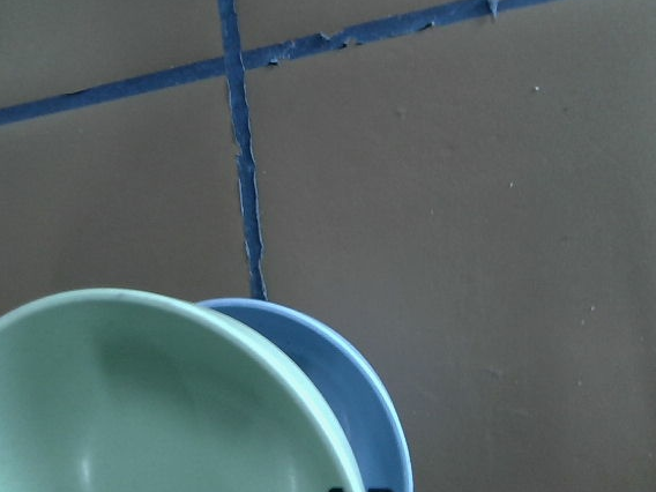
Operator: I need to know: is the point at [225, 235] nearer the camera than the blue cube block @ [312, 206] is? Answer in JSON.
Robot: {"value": null}
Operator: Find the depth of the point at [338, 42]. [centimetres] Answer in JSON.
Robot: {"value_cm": 25.8}
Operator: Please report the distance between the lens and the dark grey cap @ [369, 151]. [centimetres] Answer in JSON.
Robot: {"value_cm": null}
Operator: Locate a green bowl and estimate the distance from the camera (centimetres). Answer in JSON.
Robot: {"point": [117, 419], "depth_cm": 19.4}
